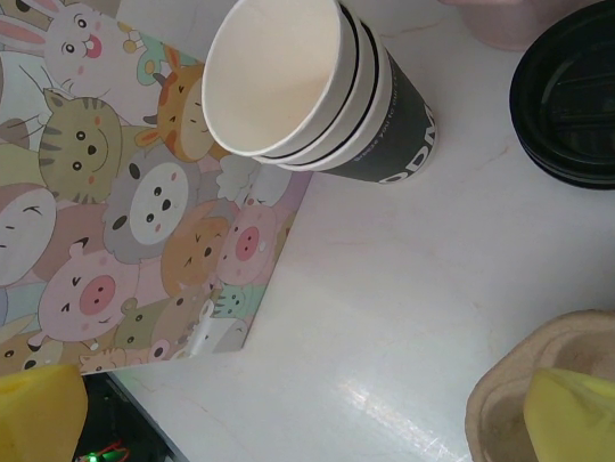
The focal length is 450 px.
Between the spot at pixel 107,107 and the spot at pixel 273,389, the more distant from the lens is the spot at pixel 273,389.
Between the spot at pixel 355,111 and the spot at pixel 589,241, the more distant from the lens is the spot at pixel 589,241.
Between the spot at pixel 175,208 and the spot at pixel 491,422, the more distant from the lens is the spot at pixel 175,208.
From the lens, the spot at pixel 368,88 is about 21 centimetres away.
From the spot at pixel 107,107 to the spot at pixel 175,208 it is 8 centimetres.
